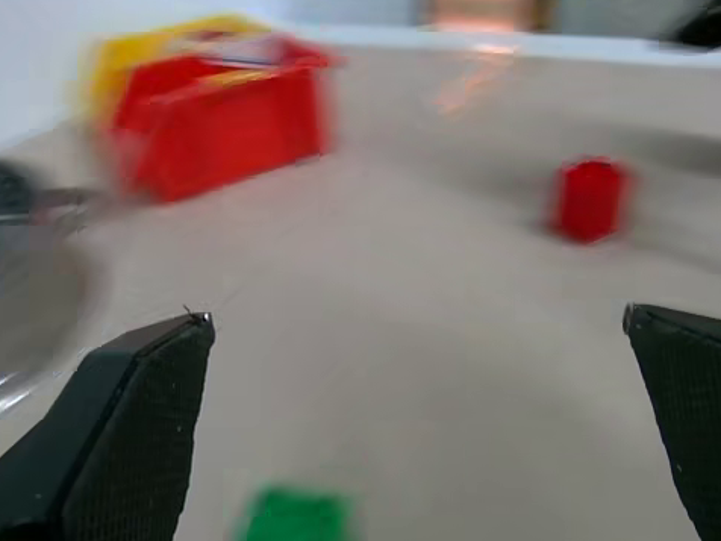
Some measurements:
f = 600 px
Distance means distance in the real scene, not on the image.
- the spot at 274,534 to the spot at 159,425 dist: 0.119 m
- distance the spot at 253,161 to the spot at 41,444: 0.420 m
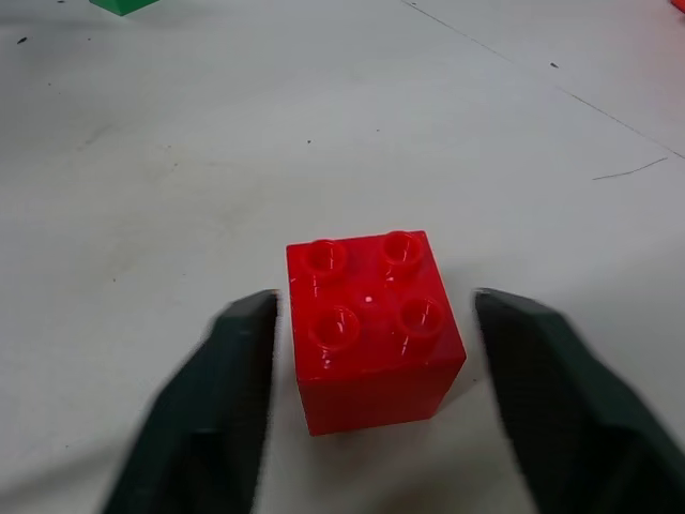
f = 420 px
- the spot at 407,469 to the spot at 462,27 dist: 0.224 m
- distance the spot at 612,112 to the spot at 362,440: 0.178 m
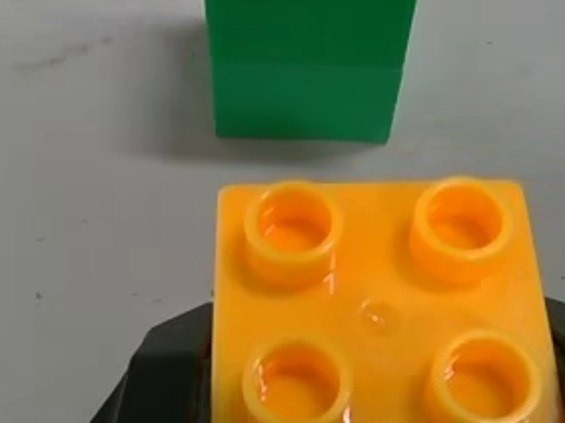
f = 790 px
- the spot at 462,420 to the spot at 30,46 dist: 0.120 m
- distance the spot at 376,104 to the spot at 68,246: 0.055 m
